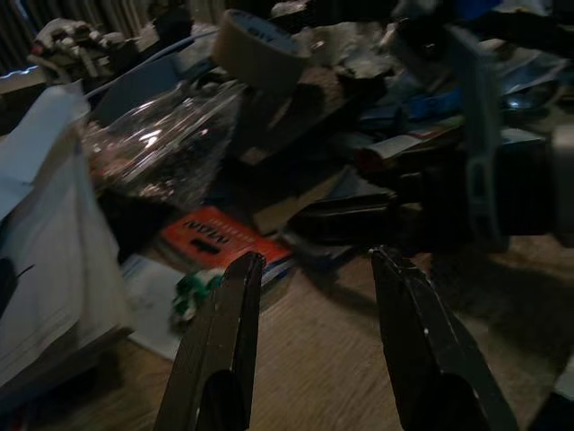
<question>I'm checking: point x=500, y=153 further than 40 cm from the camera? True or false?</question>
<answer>false</answer>
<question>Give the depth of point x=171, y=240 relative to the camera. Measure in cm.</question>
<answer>I'd estimate 24.9 cm.</answer>
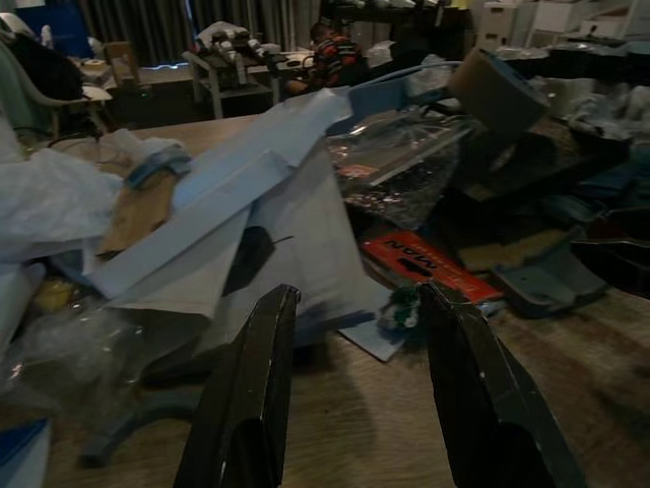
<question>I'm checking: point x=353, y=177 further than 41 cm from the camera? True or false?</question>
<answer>false</answer>
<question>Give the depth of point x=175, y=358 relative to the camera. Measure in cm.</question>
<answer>I'd estimate 20.2 cm.</answer>
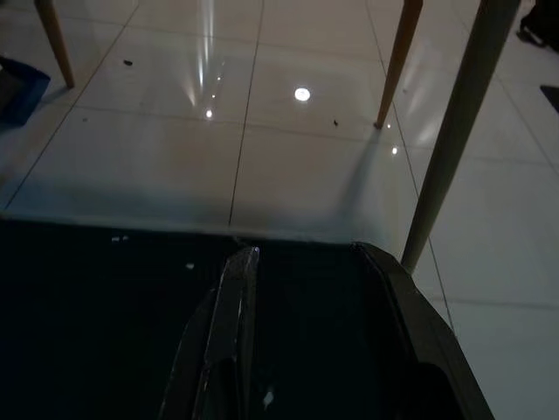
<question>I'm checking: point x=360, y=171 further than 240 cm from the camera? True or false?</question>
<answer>false</answer>
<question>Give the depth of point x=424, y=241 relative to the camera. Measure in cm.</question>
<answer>I'd estimate 78.0 cm.</answer>
